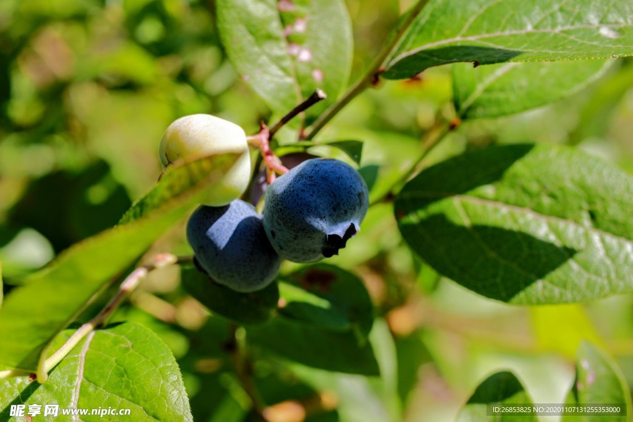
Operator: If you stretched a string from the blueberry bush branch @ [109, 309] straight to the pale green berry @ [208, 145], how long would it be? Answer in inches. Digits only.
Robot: 1
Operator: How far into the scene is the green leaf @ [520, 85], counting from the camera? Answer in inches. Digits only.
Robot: 5
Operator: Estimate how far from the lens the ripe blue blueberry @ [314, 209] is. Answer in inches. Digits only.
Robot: 4
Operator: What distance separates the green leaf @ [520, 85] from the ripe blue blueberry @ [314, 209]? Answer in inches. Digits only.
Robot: 2
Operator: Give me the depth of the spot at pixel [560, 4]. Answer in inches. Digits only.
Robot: 4
